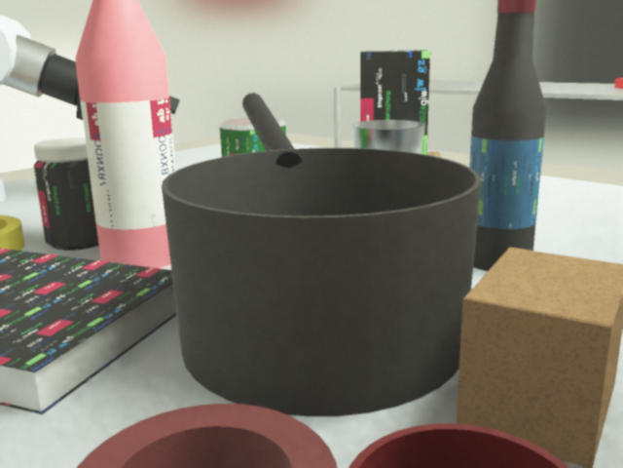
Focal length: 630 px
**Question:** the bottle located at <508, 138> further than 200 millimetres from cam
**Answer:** yes

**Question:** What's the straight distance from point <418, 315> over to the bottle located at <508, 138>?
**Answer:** 232 millimetres

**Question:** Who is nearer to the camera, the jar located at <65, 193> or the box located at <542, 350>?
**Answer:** the box

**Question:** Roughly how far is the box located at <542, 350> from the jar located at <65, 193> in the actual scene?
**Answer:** 473 millimetres

